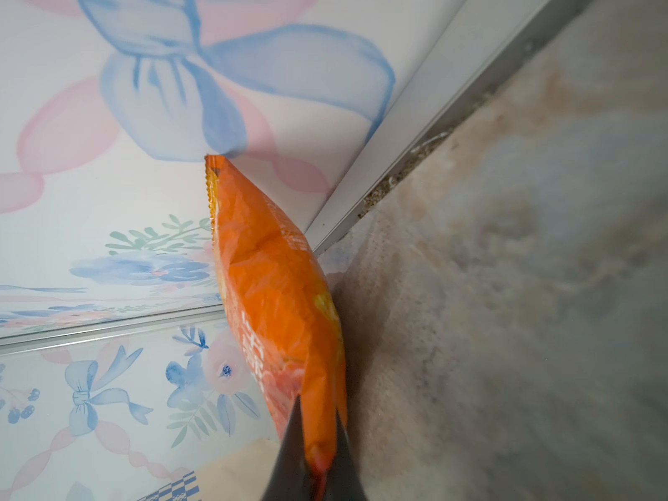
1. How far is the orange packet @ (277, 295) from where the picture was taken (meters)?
0.090 meters
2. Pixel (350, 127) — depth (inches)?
5.2 inches
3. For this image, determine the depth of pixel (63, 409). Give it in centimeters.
56.2 centimeters
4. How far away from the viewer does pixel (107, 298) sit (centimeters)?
42.0 centimeters
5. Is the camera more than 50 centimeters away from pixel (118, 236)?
No
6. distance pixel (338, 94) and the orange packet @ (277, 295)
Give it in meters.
0.079 meters
